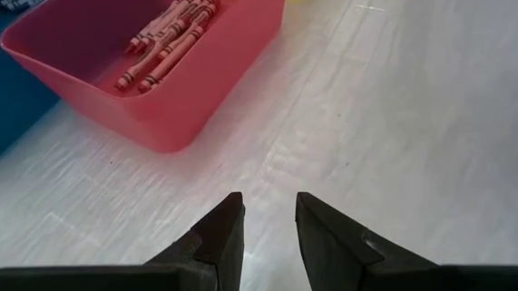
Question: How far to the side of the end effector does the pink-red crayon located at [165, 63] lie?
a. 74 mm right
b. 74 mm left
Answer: b. 74 mm left

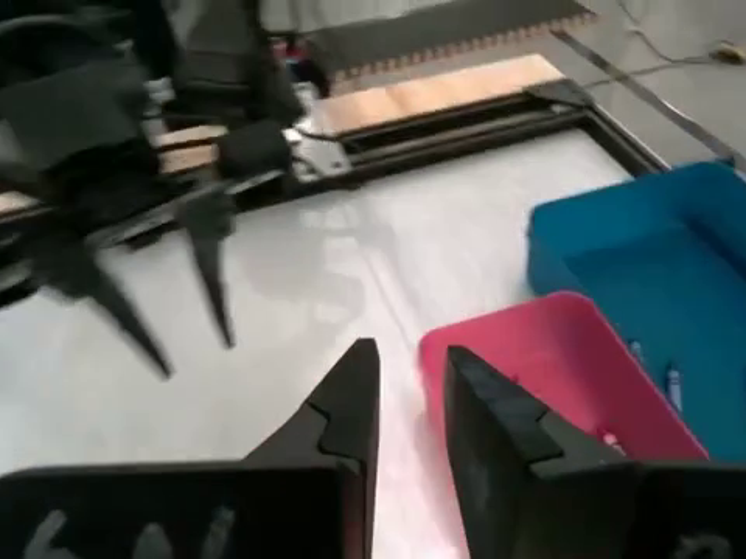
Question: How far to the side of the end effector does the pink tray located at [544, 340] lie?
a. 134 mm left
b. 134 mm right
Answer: b. 134 mm right

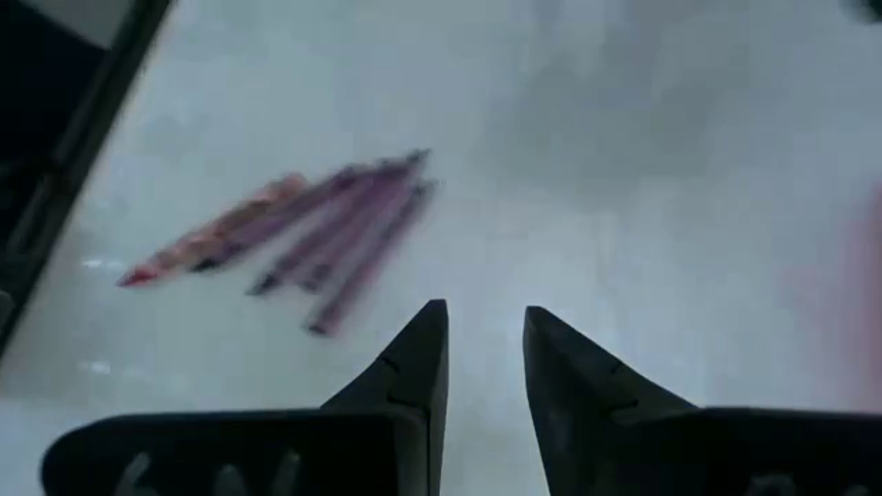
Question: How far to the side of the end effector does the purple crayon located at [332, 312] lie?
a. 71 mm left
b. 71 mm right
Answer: a. 71 mm left

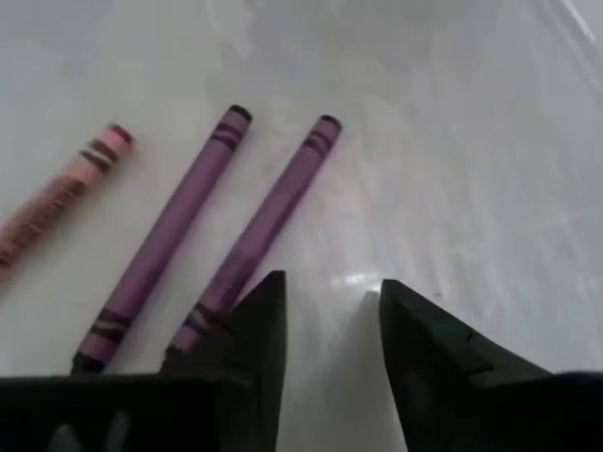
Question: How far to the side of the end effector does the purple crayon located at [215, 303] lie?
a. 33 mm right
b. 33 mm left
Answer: b. 33 mm left

